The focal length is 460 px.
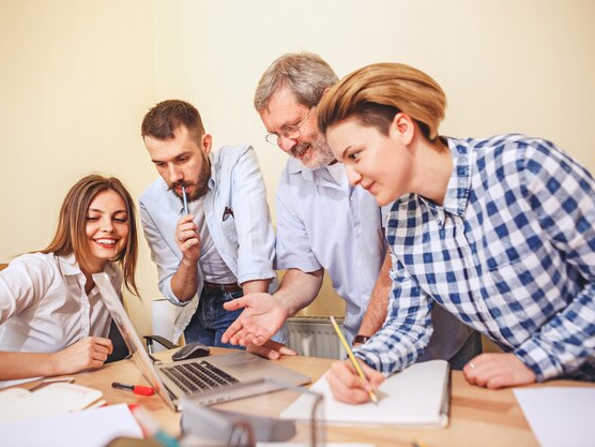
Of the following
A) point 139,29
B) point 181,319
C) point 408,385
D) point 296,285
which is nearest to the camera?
point 408,385

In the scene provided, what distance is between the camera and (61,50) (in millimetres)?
2224

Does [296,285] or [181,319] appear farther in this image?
[181,319]

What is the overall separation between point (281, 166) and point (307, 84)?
919 mm

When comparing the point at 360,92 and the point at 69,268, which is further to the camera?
the point at 69,268

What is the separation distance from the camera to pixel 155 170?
2750 mm

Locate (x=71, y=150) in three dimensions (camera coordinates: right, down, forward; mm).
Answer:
(-1086, -349, 2226)

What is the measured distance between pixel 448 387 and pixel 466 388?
0.03m

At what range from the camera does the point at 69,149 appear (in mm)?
2216

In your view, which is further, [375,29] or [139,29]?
[139,29]

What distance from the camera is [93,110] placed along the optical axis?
2.37 metres

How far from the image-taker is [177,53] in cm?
272

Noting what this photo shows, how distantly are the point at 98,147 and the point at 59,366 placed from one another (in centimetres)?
151

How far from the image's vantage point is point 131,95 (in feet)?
8.56

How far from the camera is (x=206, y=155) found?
5.95 feet

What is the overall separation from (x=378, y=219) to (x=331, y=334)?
33.5 inches

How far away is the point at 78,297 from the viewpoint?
1.56 metres

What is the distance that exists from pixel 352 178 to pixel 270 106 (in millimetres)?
580

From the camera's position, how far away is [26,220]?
2.03 meters

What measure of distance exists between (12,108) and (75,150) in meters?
0.33

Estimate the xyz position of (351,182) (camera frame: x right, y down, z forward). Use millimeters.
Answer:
(120, -90, 1030)

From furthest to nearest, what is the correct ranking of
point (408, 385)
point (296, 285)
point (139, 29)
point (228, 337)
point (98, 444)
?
point (139, 29), point (296, 285), point (228, 337), point (408, 385), point (98, 444)

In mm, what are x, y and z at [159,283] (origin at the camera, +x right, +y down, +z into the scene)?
(-565, 246, 1908)
